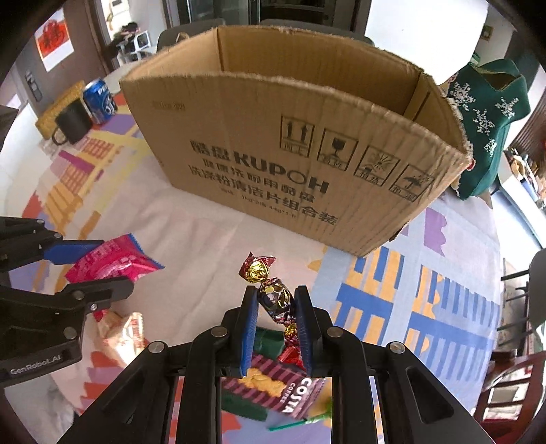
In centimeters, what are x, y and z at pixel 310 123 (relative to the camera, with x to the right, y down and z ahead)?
(1.6, -5.1, 8.6)

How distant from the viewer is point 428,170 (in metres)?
0.07

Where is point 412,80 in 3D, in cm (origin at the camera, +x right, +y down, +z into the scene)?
(13.0, -14.8, 12.7)

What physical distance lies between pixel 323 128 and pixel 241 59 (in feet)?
0.63

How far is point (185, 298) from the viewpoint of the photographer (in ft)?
0.58

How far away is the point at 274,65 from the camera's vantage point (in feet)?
0.58

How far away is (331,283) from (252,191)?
10.8cm

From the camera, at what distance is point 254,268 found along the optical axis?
115mm

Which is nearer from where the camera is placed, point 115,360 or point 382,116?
point 382,116

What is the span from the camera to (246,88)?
79 mm

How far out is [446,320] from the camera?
16.6 cm

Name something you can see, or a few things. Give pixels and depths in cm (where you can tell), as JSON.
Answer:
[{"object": "striped Costa pack", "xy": [273, 386], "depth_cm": 13.3}, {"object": "black mug", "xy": [71, 121]}, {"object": "foil-wrapped candy", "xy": [273, 297], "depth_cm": 10.5}, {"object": "green stocking", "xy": [488, 113]}]

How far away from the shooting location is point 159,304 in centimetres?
17.4

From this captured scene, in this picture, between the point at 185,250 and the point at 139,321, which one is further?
the point at 185,250

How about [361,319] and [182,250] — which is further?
[182,250]

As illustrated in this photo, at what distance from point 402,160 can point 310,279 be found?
13.5cm

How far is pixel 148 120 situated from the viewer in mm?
122

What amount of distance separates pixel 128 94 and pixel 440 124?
221 millimetres
